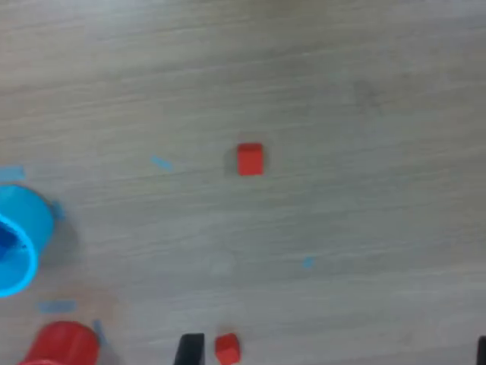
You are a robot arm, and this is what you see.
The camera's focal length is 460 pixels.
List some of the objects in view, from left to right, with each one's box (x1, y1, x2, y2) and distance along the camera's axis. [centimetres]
1. blue cup: [0, 185, 54, 297], 45.6 cm
2. red cup: [19, 321, 99, 365], 54.4 cm
3. red cube: [215, 333, 241, 365], 57.8 cm
4. red cube: [237, 143, 264, 176], 46.3 cm

